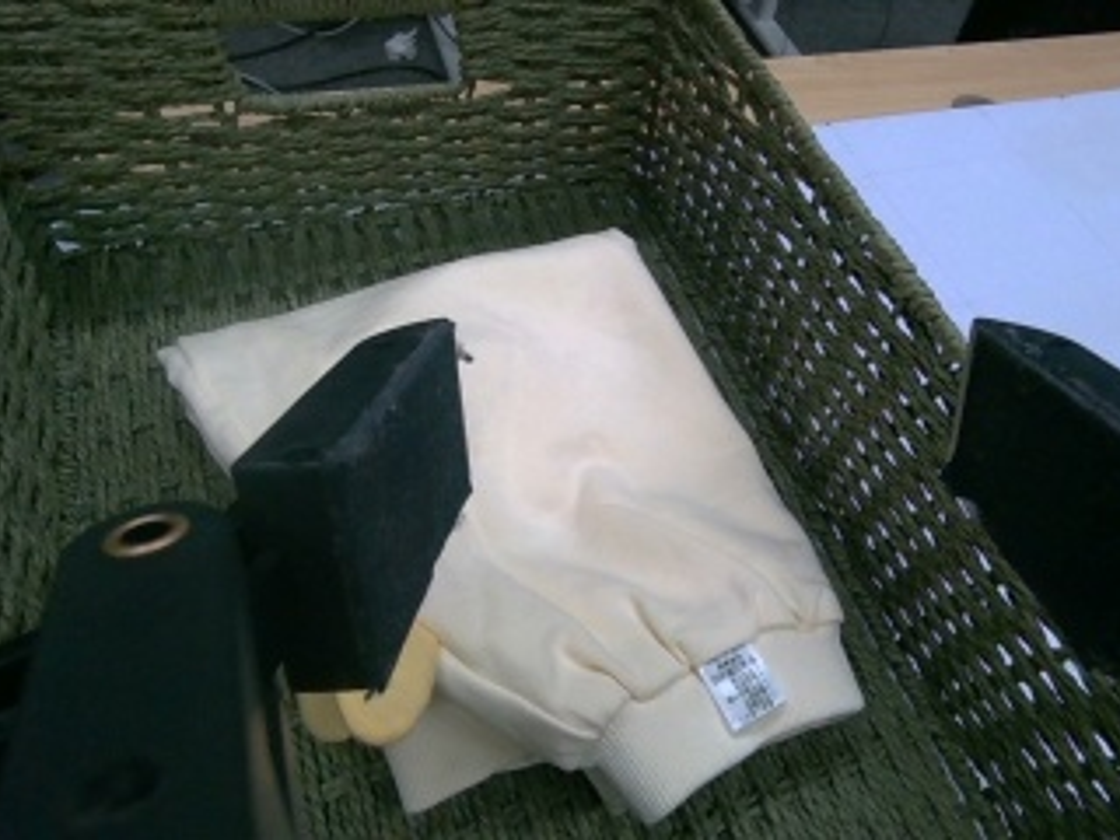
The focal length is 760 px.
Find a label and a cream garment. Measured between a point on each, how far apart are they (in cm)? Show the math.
Label: pixel (743, 687), depth ≈ 21.7 cm
Cream garment: pixel (561, 509), depth ≈ 24.6 cm
Offset across the image ≈ 7.4 cm
Depth offset = 24.6 - 21.7 = 2.9 cm
Total distance = √(offset across the image² + depth offset²) = √(7.4² + 2.9²) = 7.9 cm
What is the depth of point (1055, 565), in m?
0.089
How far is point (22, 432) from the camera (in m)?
0.233
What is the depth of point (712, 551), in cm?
24.1
